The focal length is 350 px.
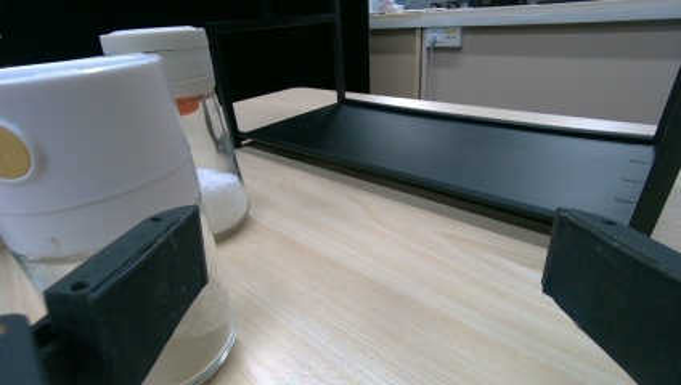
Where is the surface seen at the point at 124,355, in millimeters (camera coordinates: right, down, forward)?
(-40, 30, 65)

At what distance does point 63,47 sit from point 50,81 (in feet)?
3.487

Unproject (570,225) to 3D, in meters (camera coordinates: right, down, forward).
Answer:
(0.054, 0.007, 0.080)

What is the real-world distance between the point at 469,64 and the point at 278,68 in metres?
0.739

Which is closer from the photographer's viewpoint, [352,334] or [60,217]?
[60,217]

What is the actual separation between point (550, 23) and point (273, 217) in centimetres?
134.9

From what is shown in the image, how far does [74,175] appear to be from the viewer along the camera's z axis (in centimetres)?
10.5

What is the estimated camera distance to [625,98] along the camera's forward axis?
1242 millimetres

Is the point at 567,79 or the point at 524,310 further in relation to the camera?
the point at 567,79

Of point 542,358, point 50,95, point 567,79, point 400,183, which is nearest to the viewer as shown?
point 50,95

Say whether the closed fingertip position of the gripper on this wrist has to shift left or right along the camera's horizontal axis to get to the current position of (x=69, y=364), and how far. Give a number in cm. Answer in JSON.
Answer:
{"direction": "left", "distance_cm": 5.5}

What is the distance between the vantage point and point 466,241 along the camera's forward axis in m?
0.237

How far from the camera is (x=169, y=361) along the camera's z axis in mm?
143

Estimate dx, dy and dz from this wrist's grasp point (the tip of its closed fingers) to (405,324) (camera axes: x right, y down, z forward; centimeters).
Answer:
(2.5, 5.9, 6.6)

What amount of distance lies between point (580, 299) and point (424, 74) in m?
1.492

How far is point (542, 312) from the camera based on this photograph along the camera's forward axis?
7.12 inches

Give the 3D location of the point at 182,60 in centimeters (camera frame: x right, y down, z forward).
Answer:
(-9.3, -8.0, 20.6)

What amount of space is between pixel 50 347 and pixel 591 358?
19.6cm

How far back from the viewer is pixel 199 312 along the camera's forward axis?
0.493 ft

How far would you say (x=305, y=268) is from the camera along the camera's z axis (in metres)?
0.224

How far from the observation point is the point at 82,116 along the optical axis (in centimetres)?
10.1

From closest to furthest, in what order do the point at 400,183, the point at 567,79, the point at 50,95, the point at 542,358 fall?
the point at 50,95 < the point at 542,358 < the point at 400,183 < the point at 567,79

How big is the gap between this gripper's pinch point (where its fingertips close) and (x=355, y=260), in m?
0.121

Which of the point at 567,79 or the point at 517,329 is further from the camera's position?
the point at 567,79

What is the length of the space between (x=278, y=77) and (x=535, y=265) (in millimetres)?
1146

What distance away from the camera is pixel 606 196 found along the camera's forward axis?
27.9 centimetres

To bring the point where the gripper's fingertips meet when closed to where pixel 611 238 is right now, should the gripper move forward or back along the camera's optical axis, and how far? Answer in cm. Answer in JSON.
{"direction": "back", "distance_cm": 4.1}
